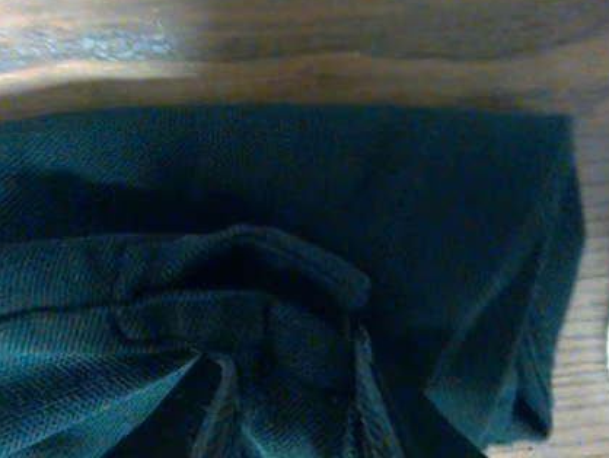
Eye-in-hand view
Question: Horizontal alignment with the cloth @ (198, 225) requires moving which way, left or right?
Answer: left

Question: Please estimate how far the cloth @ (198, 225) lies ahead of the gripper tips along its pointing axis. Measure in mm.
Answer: roughly 14 mm

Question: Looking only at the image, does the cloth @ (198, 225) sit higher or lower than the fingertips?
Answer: higher

